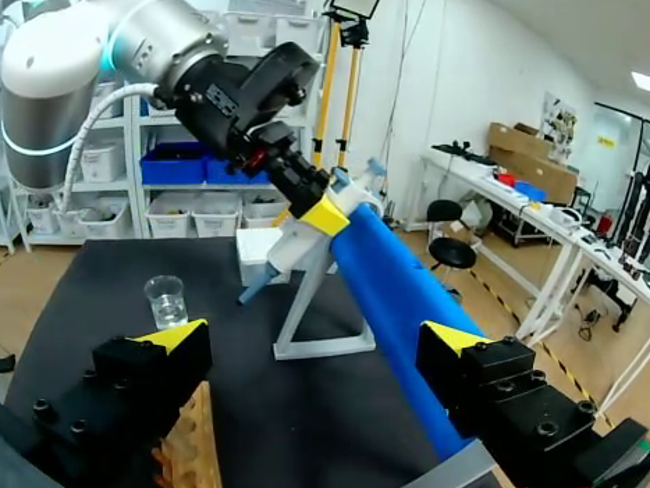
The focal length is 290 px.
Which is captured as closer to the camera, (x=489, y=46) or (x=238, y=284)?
(x=238, y=284)

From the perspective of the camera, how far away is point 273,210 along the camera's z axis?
7.028 ft

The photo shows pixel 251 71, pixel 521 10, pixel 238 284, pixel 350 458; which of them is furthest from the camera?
pixel 521 10

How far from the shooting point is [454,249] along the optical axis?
173.2 centimetres

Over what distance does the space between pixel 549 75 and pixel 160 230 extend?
15.658 ft

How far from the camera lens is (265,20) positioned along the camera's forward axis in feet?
4.342

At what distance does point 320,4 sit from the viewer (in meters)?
1.729

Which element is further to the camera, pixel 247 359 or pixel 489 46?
pixel 489 46

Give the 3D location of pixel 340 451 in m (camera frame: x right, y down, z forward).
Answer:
(0.021, 0.265, 0.306)

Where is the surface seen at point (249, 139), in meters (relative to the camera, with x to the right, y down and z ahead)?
(-0.060, -0.083, 0.218)

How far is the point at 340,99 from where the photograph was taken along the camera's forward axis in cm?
214.1

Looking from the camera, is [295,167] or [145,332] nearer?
[295,167]

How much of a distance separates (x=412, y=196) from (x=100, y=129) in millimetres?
2914

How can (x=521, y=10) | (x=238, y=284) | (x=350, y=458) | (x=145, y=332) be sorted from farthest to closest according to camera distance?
(x=521, y=10) → (x=238, y=284) → (x=145, y=332) → (x=350, y=458)

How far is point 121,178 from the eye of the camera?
1576 mm

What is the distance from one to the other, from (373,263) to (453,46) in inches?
117.02

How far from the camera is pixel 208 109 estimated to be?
0.669 ft

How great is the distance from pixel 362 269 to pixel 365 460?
0.255 metres

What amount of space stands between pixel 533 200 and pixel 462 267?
688 mm

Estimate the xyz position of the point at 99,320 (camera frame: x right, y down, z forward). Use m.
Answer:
(-0.408, 0.150, 0.407)

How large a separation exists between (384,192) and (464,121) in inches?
46.63

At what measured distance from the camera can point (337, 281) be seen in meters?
0.628

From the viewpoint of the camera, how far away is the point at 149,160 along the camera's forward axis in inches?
59.54
